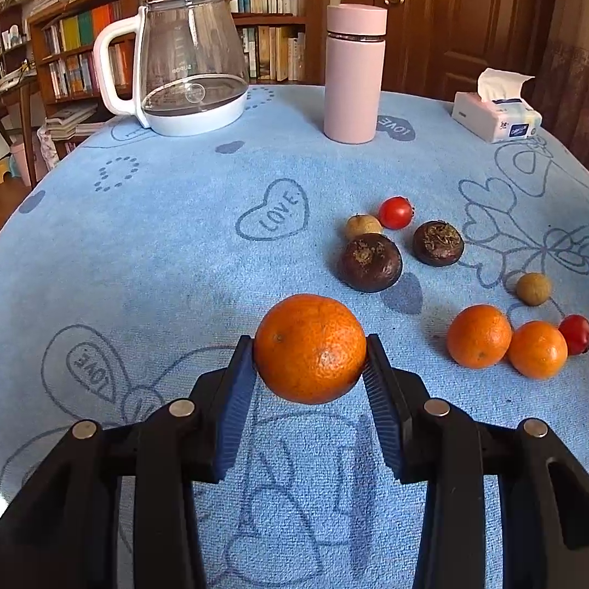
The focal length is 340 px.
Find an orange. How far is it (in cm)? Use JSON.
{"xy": [310, 344], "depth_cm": 10.1}
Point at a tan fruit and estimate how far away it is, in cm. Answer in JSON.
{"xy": [532, 287], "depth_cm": 20.7}
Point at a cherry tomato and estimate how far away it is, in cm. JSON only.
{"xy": [575, 327], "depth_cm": 17.7}
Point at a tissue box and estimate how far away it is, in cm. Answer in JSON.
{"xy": [502, 119], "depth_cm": 38.2}
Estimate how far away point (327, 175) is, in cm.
31.8
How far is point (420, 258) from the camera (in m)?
0.243
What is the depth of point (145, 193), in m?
0.289
